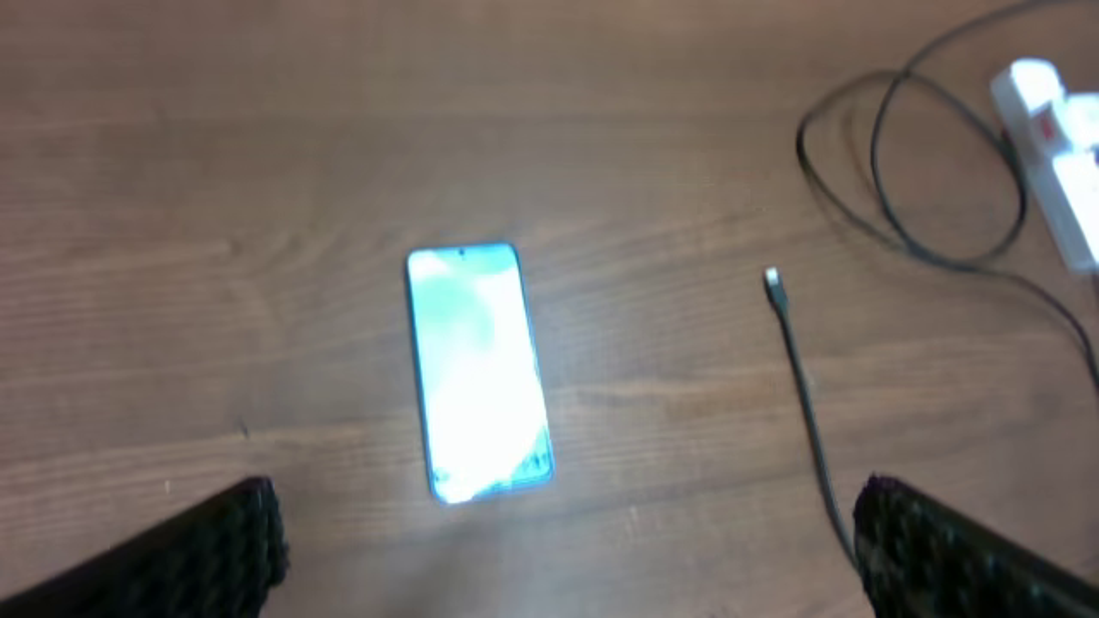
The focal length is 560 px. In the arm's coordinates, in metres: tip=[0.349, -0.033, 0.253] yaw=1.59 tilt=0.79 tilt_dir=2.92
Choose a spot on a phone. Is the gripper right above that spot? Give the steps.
Phone: pixel (483, 402)
Spot straight below the gripper: (450, 489)
Error right in the picture ~ 0.018 m
Error up in the picture ~ 0.053 m
Picture right, in the arm's axes = (cos(yaw), sin(yaw)) = (cos(1.59), sin(1.59)) = (-0.019, 1.000)
Picture up, in the arm's axes = (-sin(yaw), cos(yaw)) = (-1.000, -0.019)
Move = error right * picture right + error up * picture up = 0.018 * (-0.019, 1.000) + 0.053 * (-1.000, -0.019) = (-0.053, 0.017) m
New position = tip + move = (0.349, -0.033) + (-0.053, 0.017) = (0.296, -0.016) m
Distance to move = sqrt((-0.053)**2 + 0.017**2) = 0.056 m
Lined up (within 0.02 m)? 0.056 >= 0.02, so no
